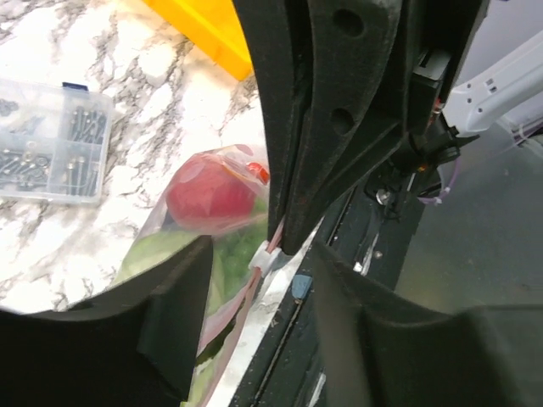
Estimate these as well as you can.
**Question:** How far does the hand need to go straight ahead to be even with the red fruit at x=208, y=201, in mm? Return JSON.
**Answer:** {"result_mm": 91}

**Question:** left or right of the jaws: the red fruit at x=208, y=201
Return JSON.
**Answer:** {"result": "left"}

